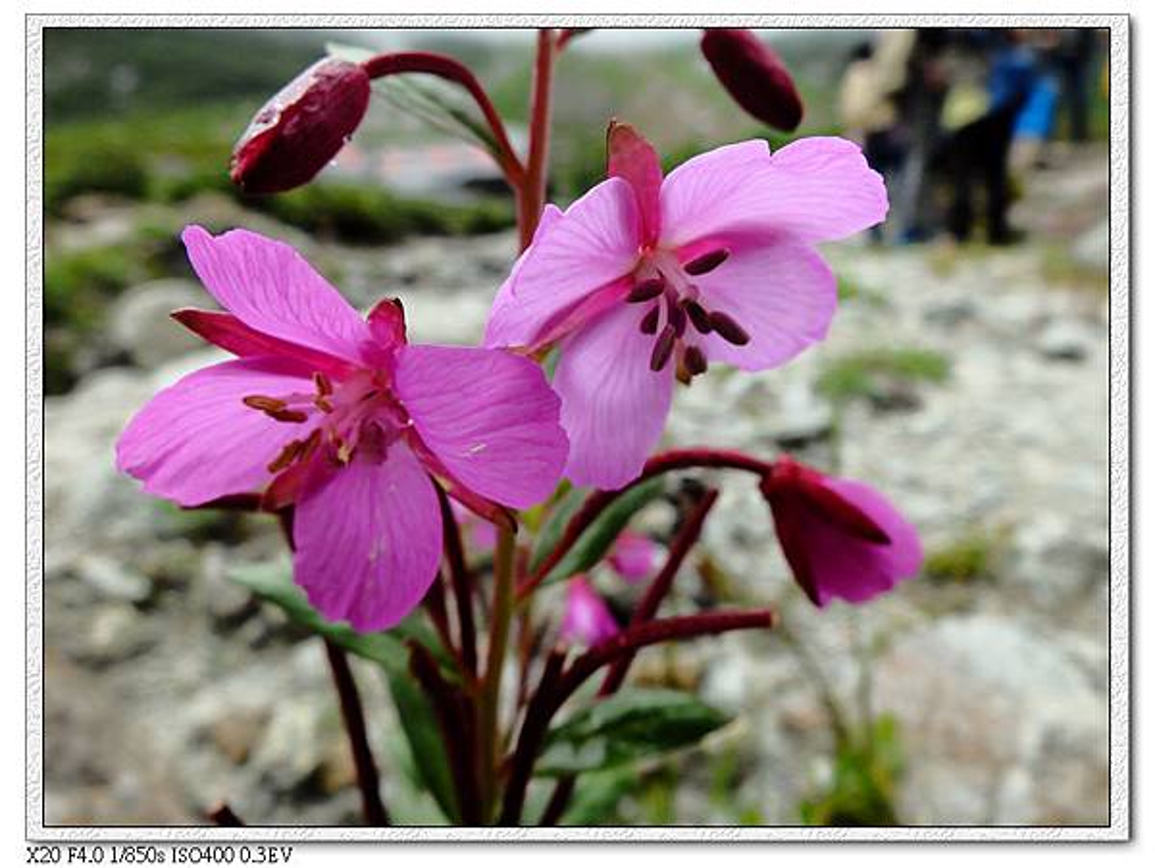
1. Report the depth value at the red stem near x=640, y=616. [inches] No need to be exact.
8 inches
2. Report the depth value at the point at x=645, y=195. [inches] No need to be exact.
7 inches
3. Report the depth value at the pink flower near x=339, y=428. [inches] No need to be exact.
7 inches
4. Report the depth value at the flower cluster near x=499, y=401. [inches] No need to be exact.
7 inches
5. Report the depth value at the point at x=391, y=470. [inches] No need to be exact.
7 inches
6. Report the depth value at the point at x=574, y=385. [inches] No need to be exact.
7 inches
